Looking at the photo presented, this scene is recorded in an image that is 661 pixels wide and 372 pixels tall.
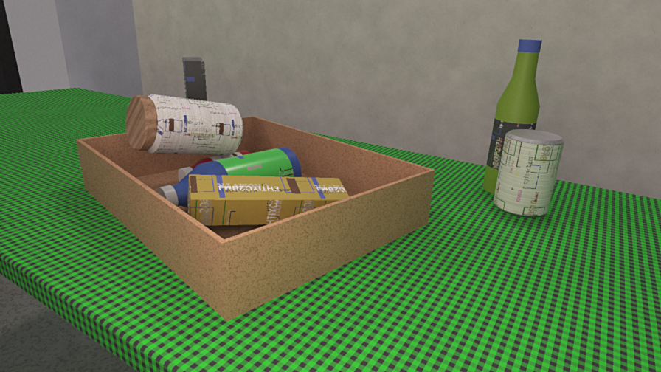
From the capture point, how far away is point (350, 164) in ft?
2.072

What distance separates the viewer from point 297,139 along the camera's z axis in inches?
27.92

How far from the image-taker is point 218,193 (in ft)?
1.552

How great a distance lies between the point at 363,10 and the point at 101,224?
0.885 meters

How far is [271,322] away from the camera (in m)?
0.361

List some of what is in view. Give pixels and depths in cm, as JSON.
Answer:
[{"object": "box", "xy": [257, 198], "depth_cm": 48.1}, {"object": "can", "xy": [527, 172], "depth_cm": 56.3}, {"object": "bottle", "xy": [514, 107], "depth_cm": 61.7}, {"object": "jar", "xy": [183, 125], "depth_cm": 54.8}]

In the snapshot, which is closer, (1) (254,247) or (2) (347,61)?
(1) (254,247)

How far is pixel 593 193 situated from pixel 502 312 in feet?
1.370

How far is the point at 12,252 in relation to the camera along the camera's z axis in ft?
1.481

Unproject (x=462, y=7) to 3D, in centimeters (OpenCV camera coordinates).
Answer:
(31.3, -42.2, 100.0)

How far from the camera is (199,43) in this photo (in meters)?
1.498

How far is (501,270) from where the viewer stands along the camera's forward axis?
0.454 metres

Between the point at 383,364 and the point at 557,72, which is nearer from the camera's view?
the point at 383,364

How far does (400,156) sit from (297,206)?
39.9cm

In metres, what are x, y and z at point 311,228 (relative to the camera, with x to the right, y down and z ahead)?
(-0.018, 0.040, 0.401)

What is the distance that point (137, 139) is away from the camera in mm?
538

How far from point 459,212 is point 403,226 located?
0.122 meters

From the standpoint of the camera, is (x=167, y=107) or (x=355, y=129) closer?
(x=167, y=107)
